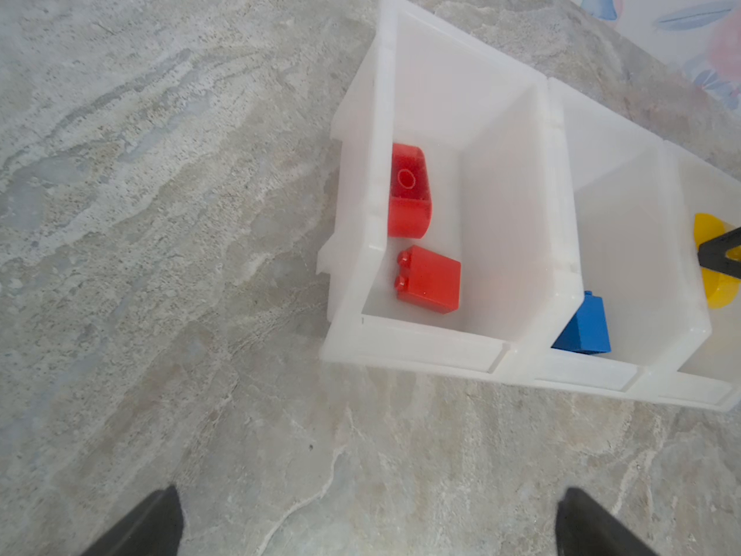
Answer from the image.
Operator: From which side should air be blown at the blue lego at (582, 337) to move it away from the photo's middle, right or left?
Robot: left
Operator: Which side of the red lego at (425, 283), left or right, should a spoon go if it must sit between the red lego at (425, 283) and the blue lego at (582, 337) in the picture?
Robot: right
